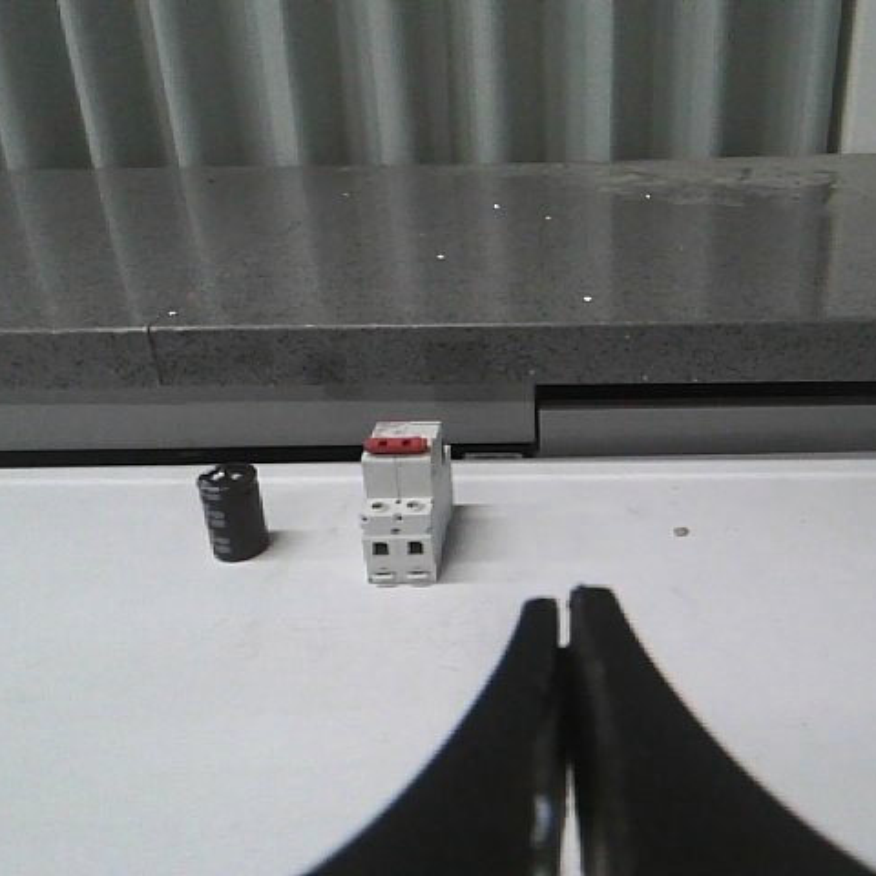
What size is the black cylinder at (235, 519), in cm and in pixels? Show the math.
Physical span ≈ 5.2 cm
Edges: (223, 464), (244, 558)
Span in the image = √((244 − 223)² + (558 − 464)²) = 96 px
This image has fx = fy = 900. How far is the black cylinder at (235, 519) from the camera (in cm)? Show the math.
Distance = focal length × physical span / span in the image = 900 × 5.2 / 96 = 48.8 cm
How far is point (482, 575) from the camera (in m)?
0.469
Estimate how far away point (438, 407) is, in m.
0.575
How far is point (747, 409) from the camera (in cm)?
57.4
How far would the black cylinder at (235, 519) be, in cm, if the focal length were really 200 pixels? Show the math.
Distance = focal length × physical span / span in the image = 200 × 5.2 / 96 = 10.8 cm
